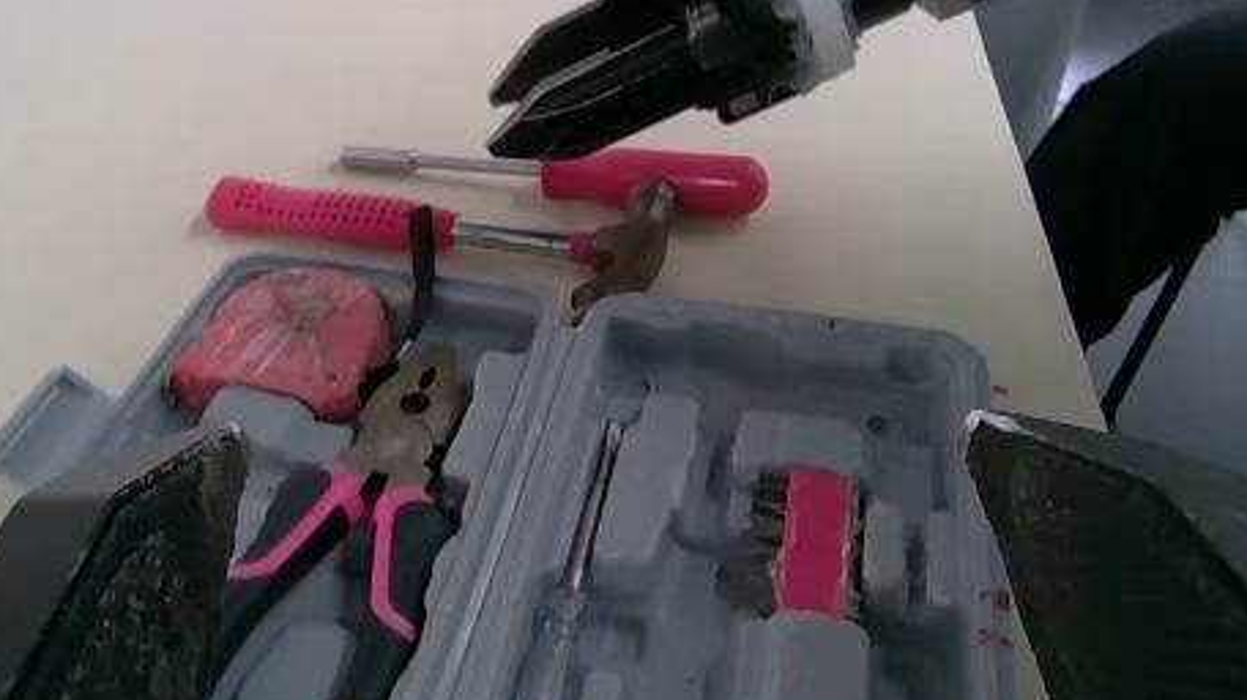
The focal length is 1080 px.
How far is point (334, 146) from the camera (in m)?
0.461
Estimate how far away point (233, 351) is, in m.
0.327
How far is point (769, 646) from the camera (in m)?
0.239
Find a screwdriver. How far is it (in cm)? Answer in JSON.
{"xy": [712, 184], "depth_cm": 39.1}
